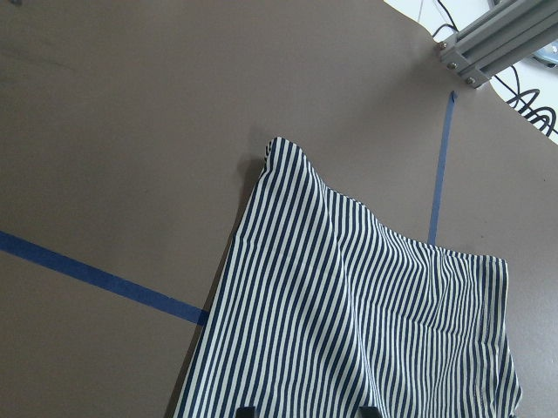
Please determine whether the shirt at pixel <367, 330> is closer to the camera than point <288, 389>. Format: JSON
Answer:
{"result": false}
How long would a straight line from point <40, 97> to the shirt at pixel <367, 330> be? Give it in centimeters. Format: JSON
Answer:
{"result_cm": 29.5}
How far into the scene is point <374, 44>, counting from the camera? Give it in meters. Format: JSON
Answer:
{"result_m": 0.439}
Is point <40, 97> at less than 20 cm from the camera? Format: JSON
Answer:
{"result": false}
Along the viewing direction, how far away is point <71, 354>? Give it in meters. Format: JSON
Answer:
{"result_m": 0.234}
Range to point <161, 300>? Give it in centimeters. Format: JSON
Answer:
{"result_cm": 26.6}
